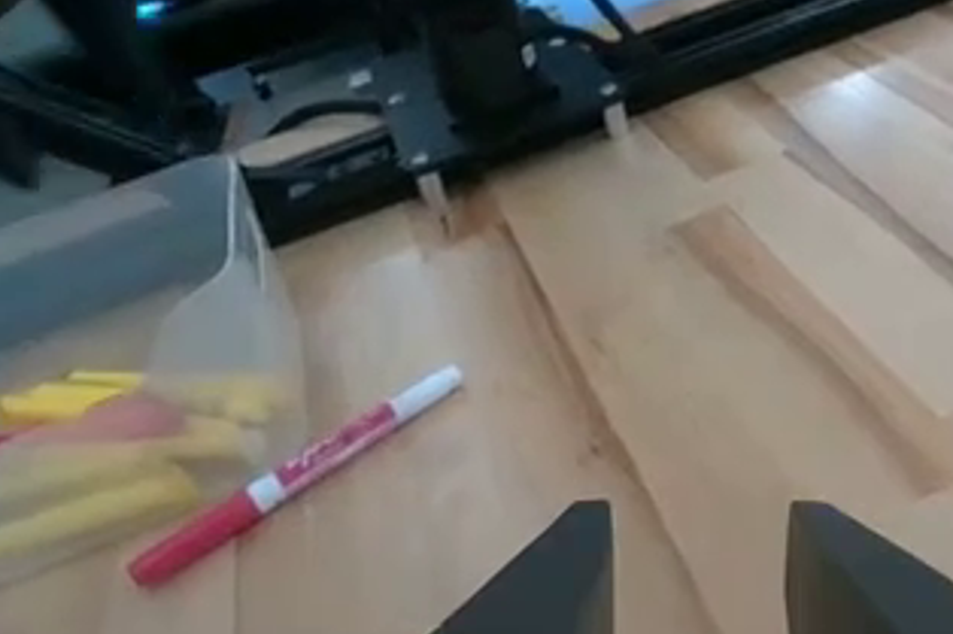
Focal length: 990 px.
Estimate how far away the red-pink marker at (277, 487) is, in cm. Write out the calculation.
Real span ≈ 13.6 cm
Endpoints: (135, 579), (459, 371)
Span in pixels = √((459 − 135)² + (579 − 371)²) = 385 px
Distance = focal length × real span / span in pixels = 990 × 13.6 / 385 = 35.0 cm
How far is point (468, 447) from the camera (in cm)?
35.8
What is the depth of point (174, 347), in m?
0.339
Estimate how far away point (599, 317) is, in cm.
40.3
